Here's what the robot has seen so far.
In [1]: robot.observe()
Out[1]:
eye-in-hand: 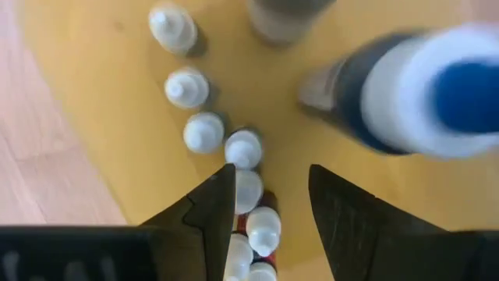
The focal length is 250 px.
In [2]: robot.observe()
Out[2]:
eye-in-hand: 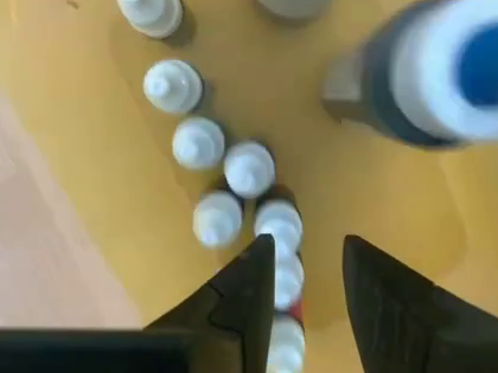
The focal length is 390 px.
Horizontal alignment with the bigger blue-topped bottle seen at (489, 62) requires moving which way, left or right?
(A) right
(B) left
(A)
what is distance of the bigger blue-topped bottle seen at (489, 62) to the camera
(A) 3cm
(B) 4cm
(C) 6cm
(C)
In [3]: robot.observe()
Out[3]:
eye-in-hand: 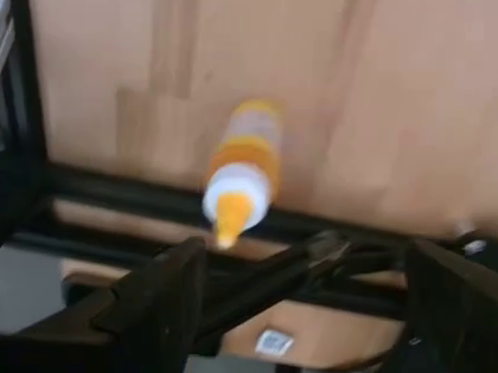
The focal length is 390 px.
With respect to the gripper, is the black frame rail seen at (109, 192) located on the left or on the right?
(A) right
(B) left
(B)
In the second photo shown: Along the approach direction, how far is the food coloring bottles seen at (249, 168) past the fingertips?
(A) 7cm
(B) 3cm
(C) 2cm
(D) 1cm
(B)
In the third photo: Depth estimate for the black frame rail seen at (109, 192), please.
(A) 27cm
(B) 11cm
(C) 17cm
(A)
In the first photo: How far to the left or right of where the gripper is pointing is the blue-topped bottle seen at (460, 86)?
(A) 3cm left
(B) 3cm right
(B)
